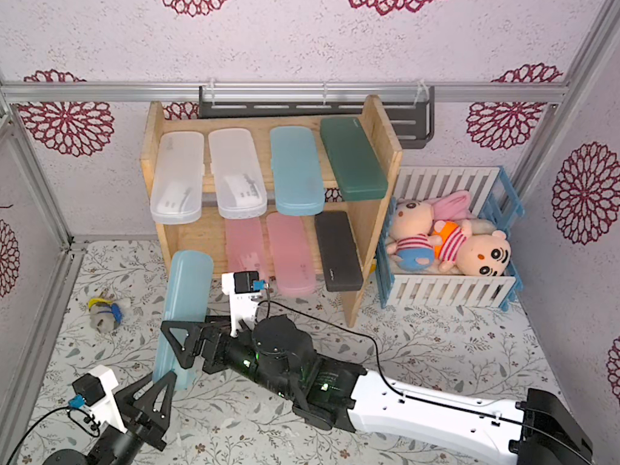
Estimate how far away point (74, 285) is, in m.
1.15
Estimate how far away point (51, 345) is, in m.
1.04
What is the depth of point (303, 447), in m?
0.88
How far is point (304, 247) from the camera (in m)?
0.91
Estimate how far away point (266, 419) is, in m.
0.92
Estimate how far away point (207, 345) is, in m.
0.62
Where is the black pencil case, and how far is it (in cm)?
(340, 258), 89.6 cm
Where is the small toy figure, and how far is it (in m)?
(105, 316), 1.018 m
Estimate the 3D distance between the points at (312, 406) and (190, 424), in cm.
43.0
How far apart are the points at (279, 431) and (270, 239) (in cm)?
38.6
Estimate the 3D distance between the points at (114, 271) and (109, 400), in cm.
63.3
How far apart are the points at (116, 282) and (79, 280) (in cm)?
9.8
